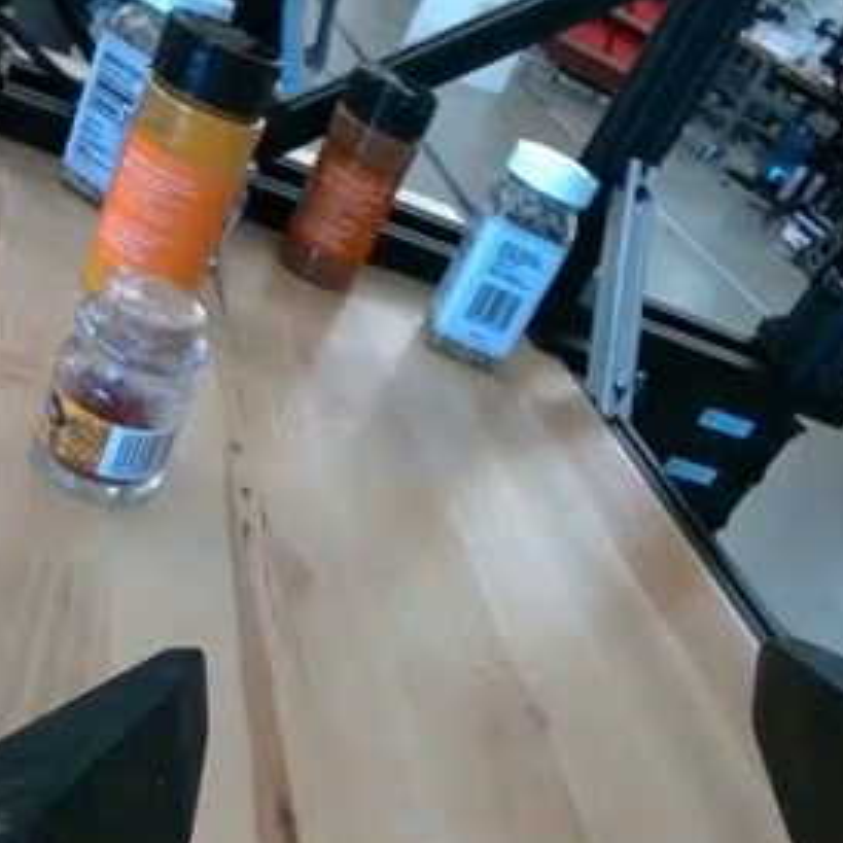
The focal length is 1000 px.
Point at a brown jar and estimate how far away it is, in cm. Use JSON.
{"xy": [381, 118], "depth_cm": 47.8}
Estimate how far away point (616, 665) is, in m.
0.358
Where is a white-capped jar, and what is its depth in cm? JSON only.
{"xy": [517, 239], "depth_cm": 48.0}
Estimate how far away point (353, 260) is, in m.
0.516
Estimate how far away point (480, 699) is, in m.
0.310
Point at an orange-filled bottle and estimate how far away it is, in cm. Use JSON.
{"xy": [196, 131], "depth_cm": 36.7}
